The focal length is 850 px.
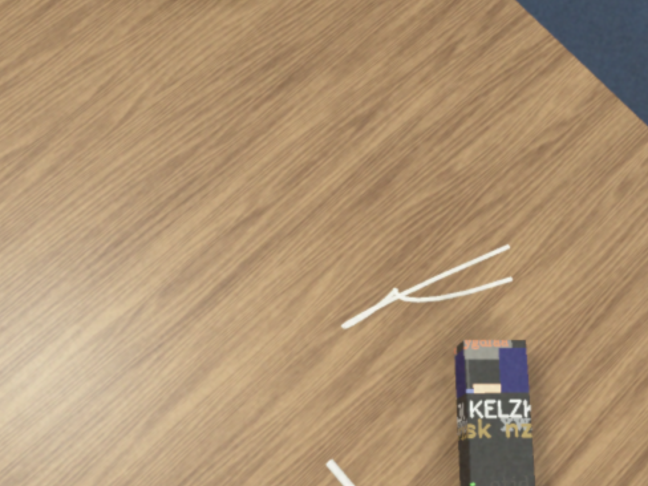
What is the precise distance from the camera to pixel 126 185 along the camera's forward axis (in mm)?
670

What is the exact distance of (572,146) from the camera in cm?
69.5

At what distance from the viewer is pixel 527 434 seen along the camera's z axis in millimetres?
587

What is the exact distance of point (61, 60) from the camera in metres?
0.698

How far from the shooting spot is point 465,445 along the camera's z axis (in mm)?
594

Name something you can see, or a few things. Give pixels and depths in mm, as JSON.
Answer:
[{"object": "box", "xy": [497, 481], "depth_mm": 577}]
